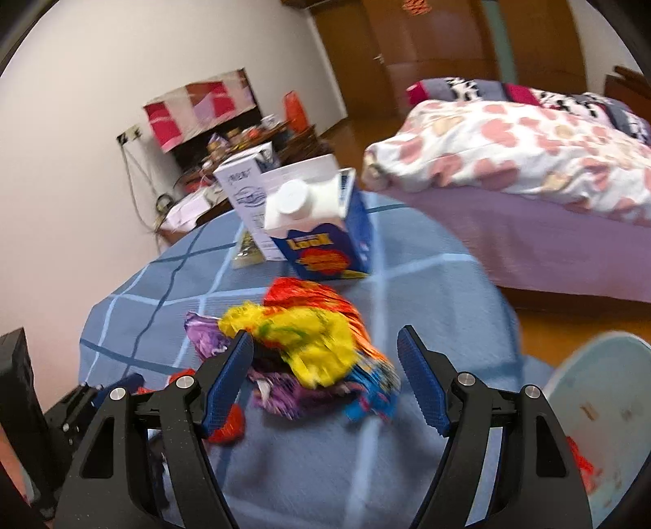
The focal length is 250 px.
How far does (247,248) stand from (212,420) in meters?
0.272

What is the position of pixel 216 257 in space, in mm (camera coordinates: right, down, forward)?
(-159, -14, 354)

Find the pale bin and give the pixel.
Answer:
[602, 391]

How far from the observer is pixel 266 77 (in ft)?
6.408

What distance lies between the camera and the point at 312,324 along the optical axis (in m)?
0.140

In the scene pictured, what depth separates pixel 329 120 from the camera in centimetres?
310.8

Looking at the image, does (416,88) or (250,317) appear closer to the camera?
(250,317)

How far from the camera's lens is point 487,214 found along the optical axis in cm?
51.8

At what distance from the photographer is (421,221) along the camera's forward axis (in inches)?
9.82

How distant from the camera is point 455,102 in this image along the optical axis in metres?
0.918

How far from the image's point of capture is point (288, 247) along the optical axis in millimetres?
222

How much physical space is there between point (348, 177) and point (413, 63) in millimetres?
3080

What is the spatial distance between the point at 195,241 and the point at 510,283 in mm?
822

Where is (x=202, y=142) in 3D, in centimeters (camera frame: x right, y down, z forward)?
(-79.1, -82.4, 137.9)

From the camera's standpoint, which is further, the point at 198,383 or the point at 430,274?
the point at 430,274

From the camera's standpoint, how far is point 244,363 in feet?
0.337

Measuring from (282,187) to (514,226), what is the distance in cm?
59.8

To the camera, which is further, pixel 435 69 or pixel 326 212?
pixel 435 69

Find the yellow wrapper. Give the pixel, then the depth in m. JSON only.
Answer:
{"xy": [301, 338], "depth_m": 0.138}
